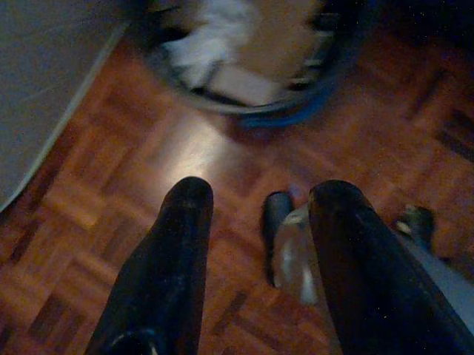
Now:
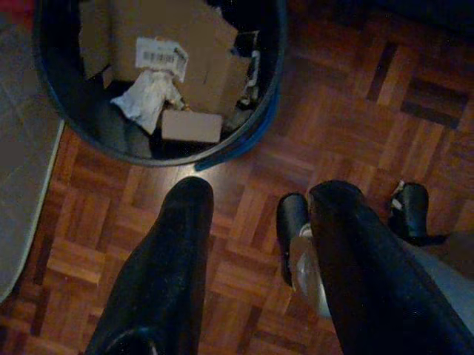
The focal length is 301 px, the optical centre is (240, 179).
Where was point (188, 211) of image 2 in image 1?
on the gripper
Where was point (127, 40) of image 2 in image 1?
out of view
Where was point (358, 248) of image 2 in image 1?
on the gripper
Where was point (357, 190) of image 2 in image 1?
on the gripper
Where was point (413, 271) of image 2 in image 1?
on the gripper
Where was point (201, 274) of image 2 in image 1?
on the gripper
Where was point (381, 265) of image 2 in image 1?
on the gripper
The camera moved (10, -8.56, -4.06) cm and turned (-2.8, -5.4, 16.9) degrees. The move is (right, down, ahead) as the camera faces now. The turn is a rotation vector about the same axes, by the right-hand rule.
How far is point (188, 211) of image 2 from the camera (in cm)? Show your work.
In image 1: it moves with the camera, so can't triangulate
Depth by eye ~ 7.8 cm
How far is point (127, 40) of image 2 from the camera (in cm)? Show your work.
In image 1: out of view, so can't triangulate
Depth by eye ~ 43.2 cm
